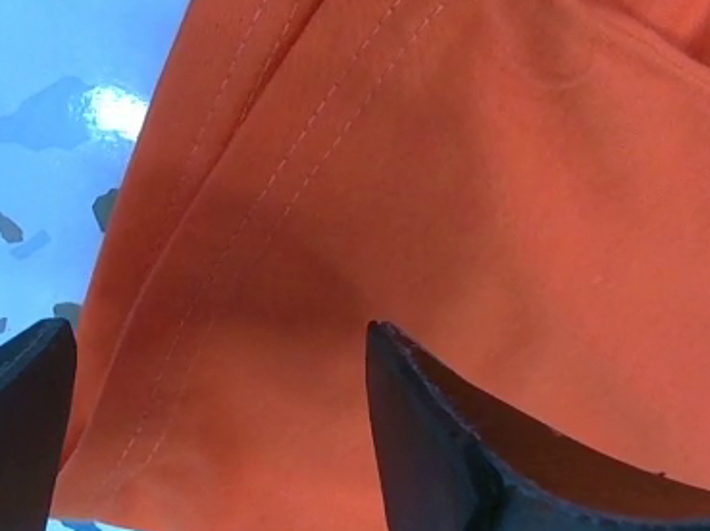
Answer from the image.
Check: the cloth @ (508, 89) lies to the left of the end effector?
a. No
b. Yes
a
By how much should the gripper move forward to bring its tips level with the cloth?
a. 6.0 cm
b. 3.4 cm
b
